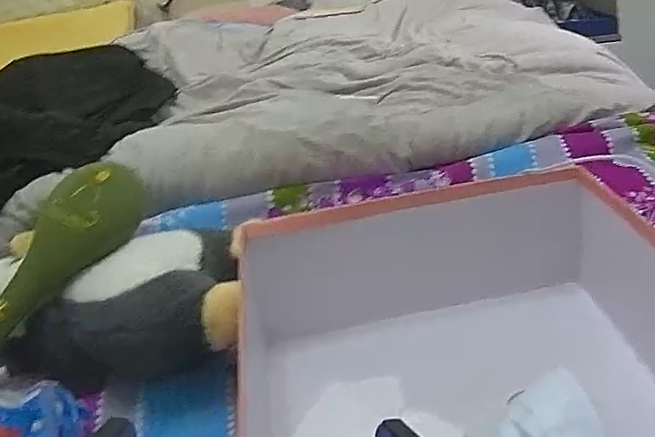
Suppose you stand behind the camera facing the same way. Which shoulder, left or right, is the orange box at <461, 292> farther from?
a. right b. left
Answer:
b. left
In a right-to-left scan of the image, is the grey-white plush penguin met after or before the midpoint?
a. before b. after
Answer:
b. after
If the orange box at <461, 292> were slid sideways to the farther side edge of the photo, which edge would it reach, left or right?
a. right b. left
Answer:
b. left
